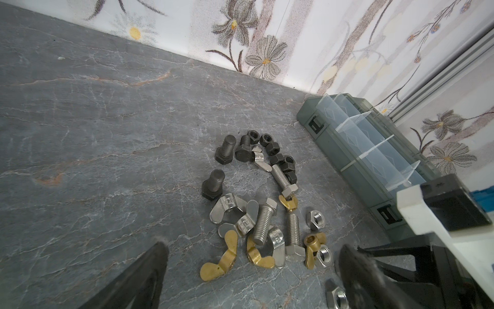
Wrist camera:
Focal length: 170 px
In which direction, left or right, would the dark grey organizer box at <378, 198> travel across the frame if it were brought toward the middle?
left
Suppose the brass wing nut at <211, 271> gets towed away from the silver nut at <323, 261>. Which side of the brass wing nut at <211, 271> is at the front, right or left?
left
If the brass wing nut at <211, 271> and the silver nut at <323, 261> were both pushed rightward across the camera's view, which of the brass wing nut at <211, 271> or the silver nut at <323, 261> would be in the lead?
the silver nut
